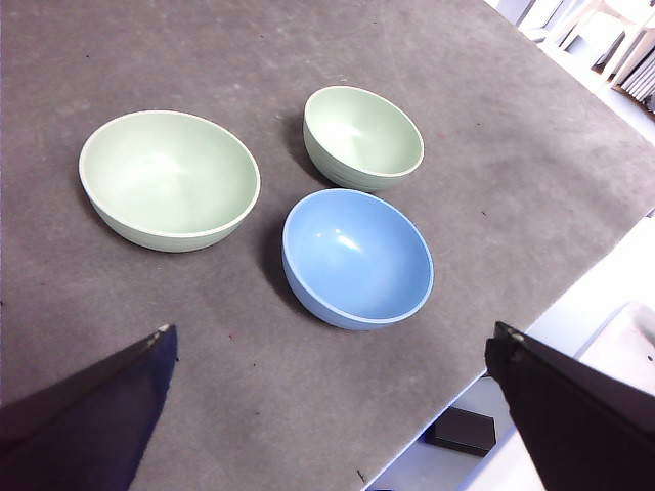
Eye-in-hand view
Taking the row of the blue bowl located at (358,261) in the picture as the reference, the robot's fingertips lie below it.
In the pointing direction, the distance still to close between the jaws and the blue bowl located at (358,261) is 30 cm.
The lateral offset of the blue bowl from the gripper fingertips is 2 cm right.
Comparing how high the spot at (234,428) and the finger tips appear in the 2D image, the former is lower.
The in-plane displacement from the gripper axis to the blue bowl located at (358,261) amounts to 2 cm right and 10 cm down.
